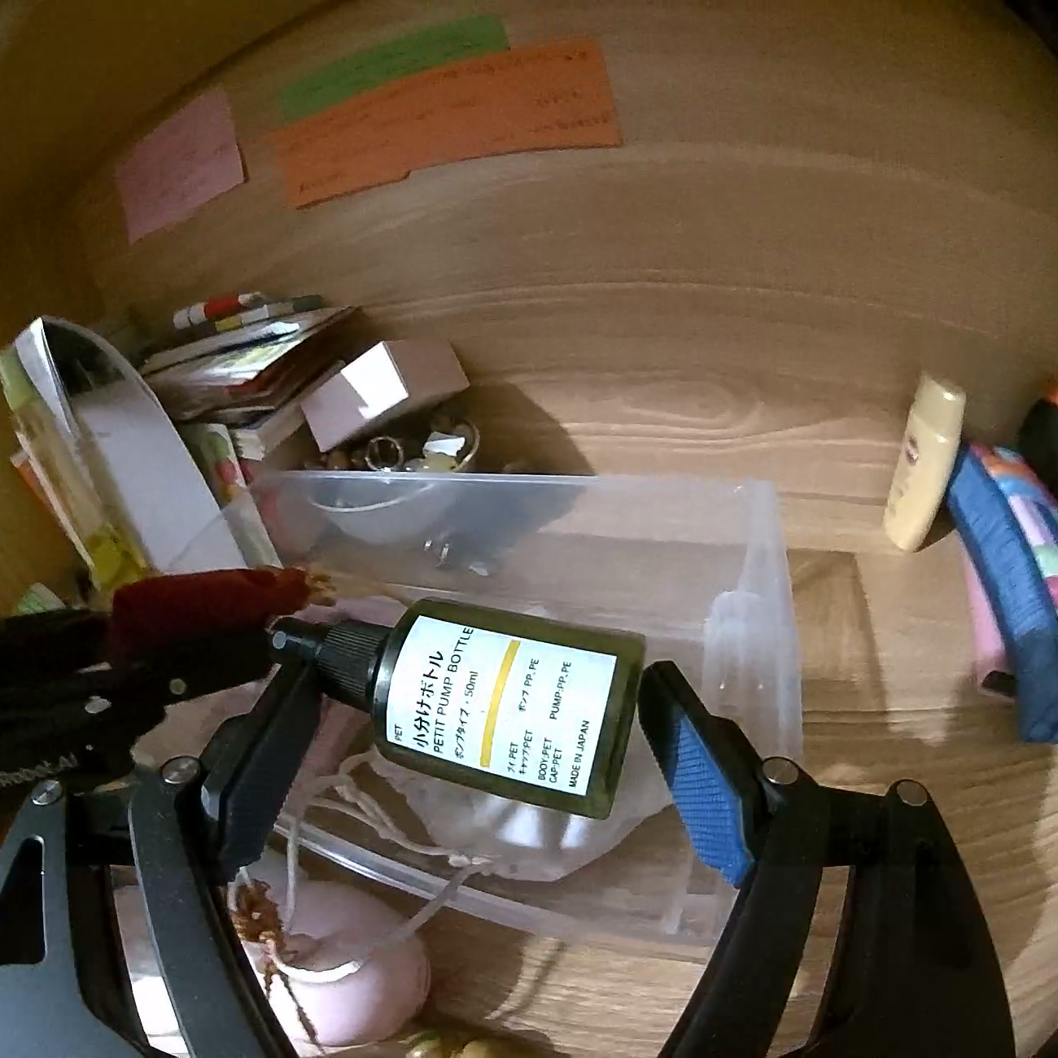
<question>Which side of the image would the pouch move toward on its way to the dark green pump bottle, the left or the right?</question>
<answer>right</answer>
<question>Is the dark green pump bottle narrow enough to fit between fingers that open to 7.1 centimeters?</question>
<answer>Yes</answer>
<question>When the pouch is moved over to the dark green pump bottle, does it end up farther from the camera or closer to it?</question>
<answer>closer</answer>
